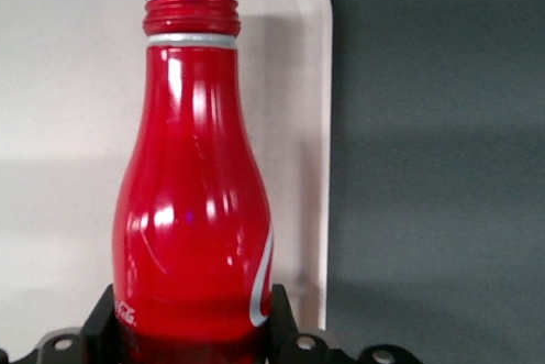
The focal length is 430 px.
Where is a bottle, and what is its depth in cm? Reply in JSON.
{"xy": [191, 236], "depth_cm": 11.2}
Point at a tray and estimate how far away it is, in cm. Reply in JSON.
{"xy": [3, 44], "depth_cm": 18.3}
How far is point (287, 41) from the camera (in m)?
0.171
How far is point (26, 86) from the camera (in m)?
0.183
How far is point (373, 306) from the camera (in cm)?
17.9
